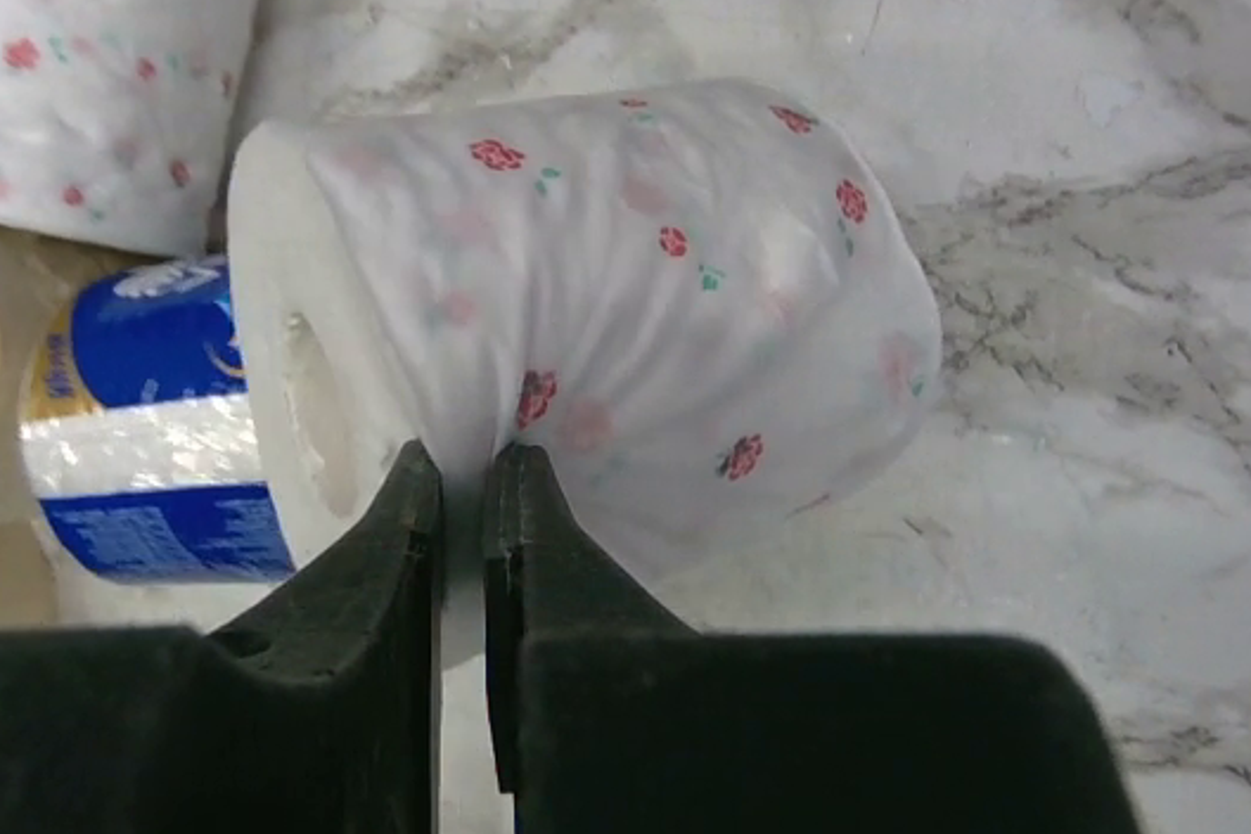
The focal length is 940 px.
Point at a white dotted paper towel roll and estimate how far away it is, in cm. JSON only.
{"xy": [657, 318], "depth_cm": 15.6}
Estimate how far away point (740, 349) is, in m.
0.163
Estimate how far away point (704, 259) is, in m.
0.162
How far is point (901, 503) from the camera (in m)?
0.280
